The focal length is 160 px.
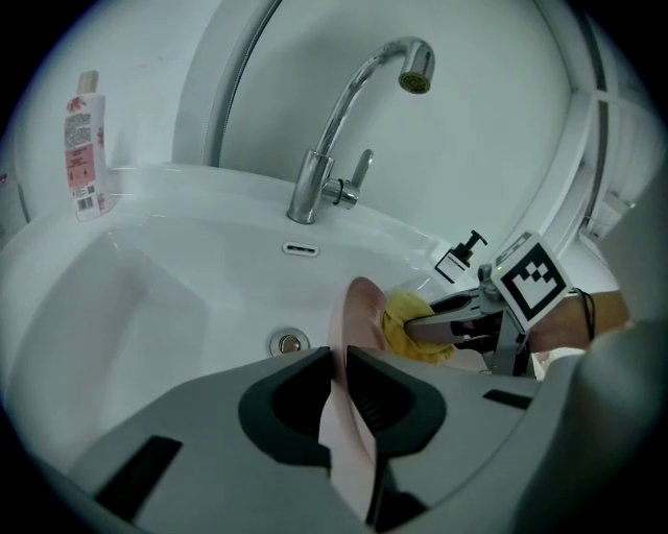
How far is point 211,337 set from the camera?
185mm

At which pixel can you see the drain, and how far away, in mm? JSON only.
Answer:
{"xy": [288, 341], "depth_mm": 232}

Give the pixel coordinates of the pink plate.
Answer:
(348,340)

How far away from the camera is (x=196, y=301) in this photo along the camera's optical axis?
19.9cm

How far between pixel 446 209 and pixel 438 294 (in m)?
0.403

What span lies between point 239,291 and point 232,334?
2.64 inches

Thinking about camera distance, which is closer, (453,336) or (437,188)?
(453,336)

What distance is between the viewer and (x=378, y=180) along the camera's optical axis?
0.416 meters

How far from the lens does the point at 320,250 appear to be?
0.788ft

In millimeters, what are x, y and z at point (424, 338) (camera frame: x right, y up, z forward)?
(112, -89, 176)

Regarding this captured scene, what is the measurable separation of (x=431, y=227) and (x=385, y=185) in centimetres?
28.1

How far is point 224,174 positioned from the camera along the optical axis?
205 millimetres

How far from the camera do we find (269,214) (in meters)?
0.226

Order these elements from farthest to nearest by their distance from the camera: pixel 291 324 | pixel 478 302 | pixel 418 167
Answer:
pixel 418 167, pixel 291 324, pixel 478 302

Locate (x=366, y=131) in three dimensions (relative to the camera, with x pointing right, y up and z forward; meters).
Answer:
(0.079, 0.349, 0.323)

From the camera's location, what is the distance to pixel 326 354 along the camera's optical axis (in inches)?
3.83

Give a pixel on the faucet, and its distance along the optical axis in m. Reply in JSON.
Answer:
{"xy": [335, 135], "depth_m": 0.172}

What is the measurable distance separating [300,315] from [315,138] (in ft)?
1.317

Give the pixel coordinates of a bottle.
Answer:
[85, 146]

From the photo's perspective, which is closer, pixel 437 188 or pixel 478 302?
pixel 478 302

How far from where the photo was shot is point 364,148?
13.82 inches
